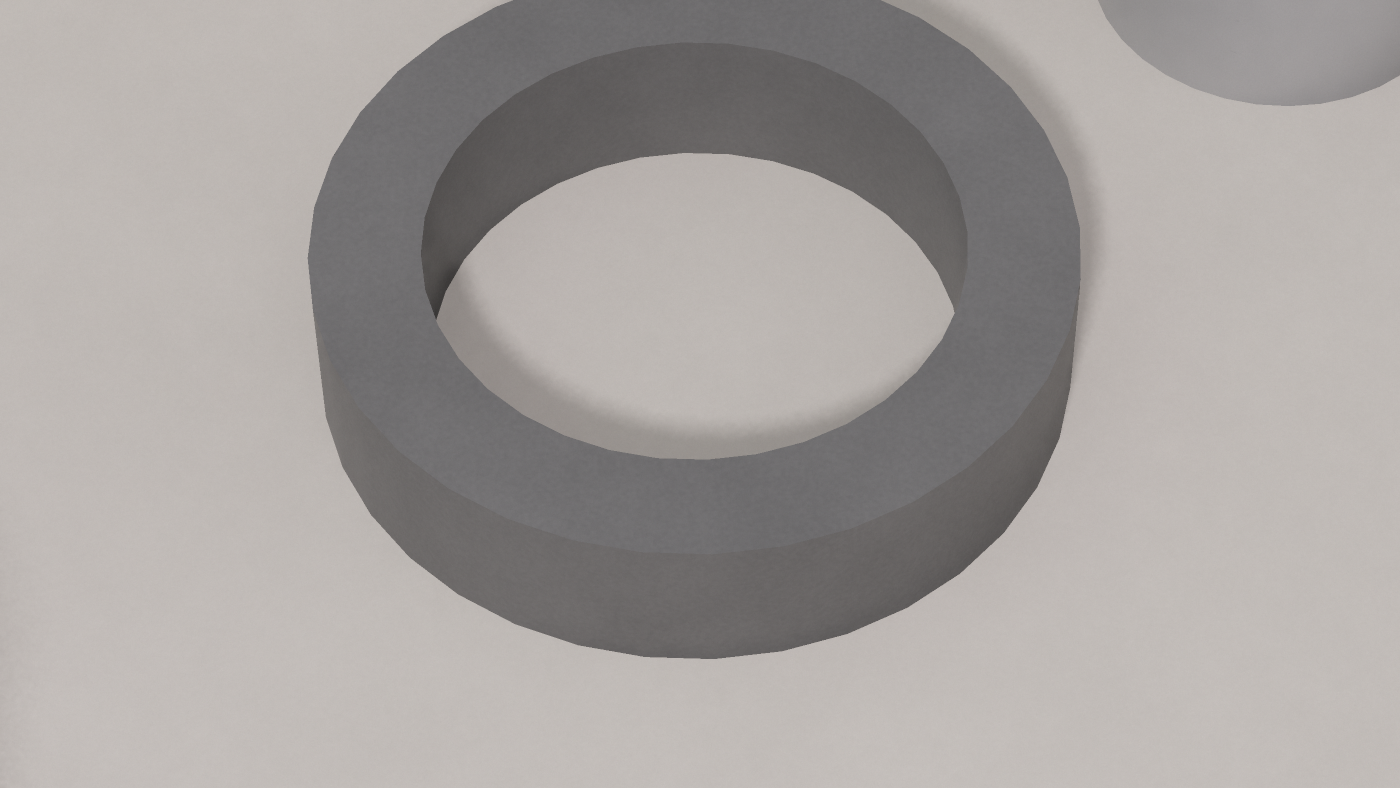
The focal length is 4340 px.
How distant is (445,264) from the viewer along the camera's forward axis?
2.050 ft

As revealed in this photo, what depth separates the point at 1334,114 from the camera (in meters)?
0.649

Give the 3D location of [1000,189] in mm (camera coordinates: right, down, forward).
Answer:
(42, -29, 608)

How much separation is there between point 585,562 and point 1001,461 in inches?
2.31

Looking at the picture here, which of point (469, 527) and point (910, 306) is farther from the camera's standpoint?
point (910, 306)

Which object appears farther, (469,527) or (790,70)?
(790,70)

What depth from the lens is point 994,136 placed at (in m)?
0.614

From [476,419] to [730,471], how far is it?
0.116ft

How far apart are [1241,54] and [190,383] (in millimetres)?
162

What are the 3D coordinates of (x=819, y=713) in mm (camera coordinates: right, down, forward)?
(16, 43, 582)

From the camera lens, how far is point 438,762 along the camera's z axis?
578mm

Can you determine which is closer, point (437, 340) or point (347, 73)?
point (437, 340)

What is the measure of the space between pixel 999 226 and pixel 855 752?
7.8 cm

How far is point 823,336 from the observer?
2.044ft

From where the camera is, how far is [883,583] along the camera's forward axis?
1.921 feet

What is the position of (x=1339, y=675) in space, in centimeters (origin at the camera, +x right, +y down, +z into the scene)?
(8.6, 3.8, 58.6)

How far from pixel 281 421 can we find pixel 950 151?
0.102 meters

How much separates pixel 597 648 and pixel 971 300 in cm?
7.0

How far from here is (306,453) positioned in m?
0.610

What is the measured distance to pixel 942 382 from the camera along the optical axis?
1.925 ft

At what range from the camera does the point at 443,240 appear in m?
0.621
